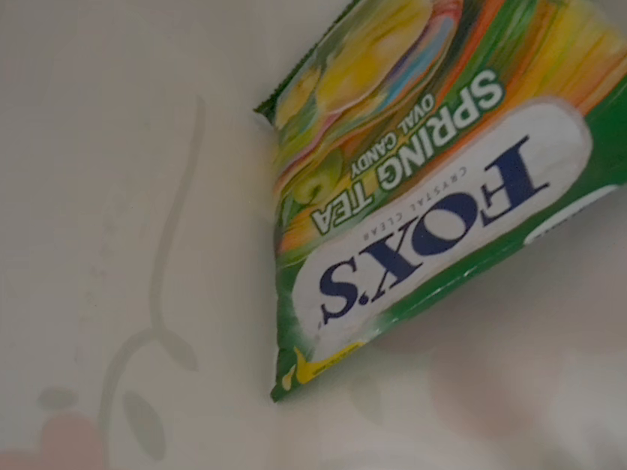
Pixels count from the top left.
The distance from the camera to pixel (619, 145) is 12 centimeters.
Depth-wise, of pixel (612, 79) and pixel (308, 53), the nearer is pixel (612, 79).
Pixel (434, 462) has a depth from the camera of 14 centimeters.
